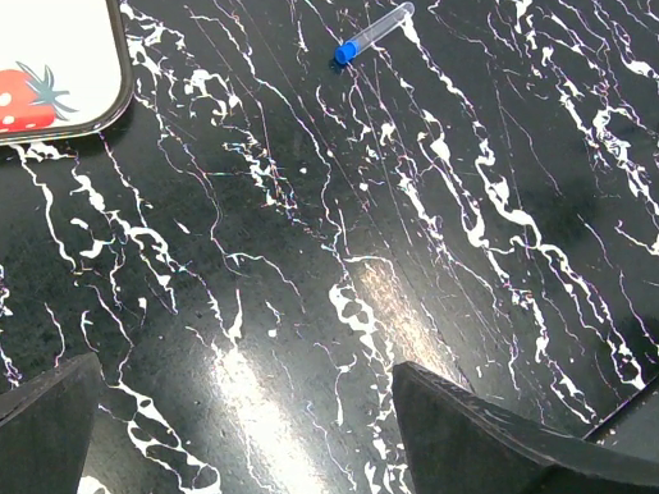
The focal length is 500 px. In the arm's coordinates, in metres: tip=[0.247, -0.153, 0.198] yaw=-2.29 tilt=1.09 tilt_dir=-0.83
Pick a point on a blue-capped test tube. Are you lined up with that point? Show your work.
Blue-capped test tube: at (351, 47)
Where the gripper would land if it went straight down: (190, 392)
Gap right in the picture ≈ 0.114 m
Gap up in the picture ≈ 0.270 m
Picture right, in the arm's axes = (cos(yaw), sin(yaw)) = (cos(-2.29), sin(-2.29)) = (-0.659, -0.752)
Picture up, in the arm's axes = (-sin(yaw), cos(yaw)) = (0.752, -0.659)
Move = gap right · picture right + gap up · picture up = 0.114 · (-0.659, -0.752) + 0.270 · (0.752, -0.659) = (0.128, -0.264) m
Target = tip + move = (0.247, -0.153) + (0.128, -0.264) = (0.375, -0.417) m
Distance to move = √(0.128² + (-0.264)²) = 0.293 m
Lined up (within 0.02 m)? 0.293 ≥ 0.02, so no
